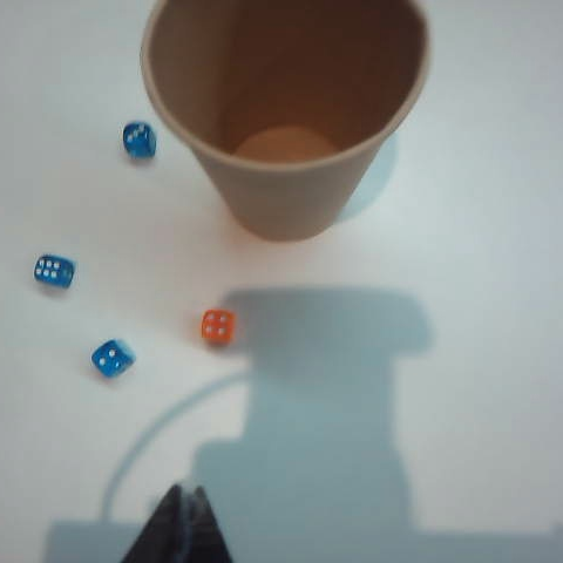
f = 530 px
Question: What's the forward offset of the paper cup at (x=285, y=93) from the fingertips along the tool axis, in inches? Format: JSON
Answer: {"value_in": 6.1}

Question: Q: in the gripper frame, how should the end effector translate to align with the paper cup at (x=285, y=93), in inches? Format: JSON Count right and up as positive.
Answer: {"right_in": 1.0, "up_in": 1.4}

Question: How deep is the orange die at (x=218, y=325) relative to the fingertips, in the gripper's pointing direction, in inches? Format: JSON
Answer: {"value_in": 4.1}

